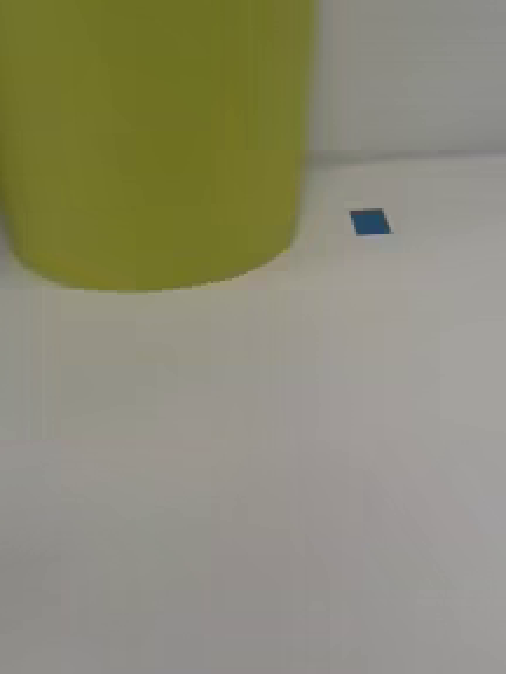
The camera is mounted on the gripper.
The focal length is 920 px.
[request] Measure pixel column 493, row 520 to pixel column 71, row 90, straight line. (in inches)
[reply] 10.0 inches
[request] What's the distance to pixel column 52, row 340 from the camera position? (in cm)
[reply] 41.6 centimetres
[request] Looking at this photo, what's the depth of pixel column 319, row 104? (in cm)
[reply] 61.3 centimetres
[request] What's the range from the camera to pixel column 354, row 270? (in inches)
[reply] 18.7 inches
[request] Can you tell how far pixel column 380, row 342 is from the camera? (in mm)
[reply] 409 millimetres
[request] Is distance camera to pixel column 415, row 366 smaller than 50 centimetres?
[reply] yep
